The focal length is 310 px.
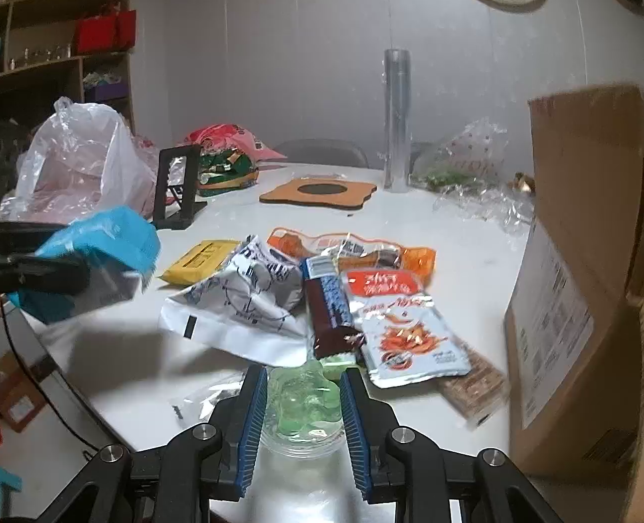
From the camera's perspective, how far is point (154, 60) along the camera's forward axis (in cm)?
124.9

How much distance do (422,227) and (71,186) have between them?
533mm

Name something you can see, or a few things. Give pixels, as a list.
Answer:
- clear plastic cup (305, 402)

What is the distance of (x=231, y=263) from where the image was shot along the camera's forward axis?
0.595 ft

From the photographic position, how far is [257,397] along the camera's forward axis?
0.094 m

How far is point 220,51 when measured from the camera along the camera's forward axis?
1.203 m

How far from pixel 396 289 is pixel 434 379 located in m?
0.070

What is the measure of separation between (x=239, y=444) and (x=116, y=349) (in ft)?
0.580

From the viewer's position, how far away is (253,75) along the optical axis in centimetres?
121.4

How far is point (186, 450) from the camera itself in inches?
2.35

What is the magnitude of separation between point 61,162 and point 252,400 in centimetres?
50.6

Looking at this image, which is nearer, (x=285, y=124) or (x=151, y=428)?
(x=151, y=428)

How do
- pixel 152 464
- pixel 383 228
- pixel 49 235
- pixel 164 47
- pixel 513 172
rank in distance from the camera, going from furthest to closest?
pixel 164 47, pixel 513 172, pixel 383 228, pixel 49 235, pixel 152 464

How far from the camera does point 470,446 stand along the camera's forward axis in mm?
127

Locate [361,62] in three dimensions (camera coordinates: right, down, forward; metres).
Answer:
(0.172, -0.801, 1.040)

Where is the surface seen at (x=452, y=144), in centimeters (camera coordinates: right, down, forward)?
(24.0, -22.0, 50.3)

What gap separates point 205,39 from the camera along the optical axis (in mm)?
1191

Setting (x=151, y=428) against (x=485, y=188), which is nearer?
(x=151, y=428)
